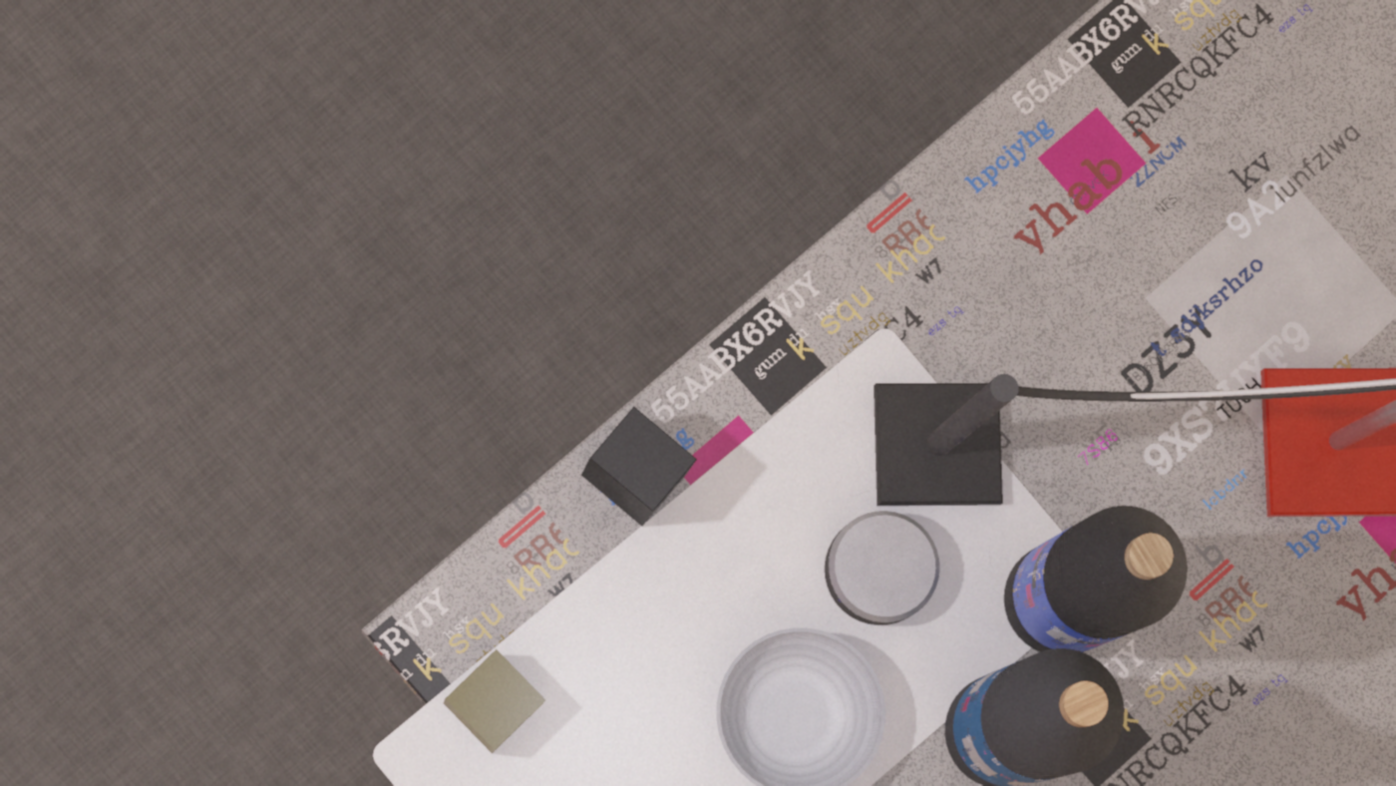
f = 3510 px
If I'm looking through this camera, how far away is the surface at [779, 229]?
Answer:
3.40 m
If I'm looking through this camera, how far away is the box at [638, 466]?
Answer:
2.58 m
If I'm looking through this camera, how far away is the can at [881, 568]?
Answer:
2.65 m
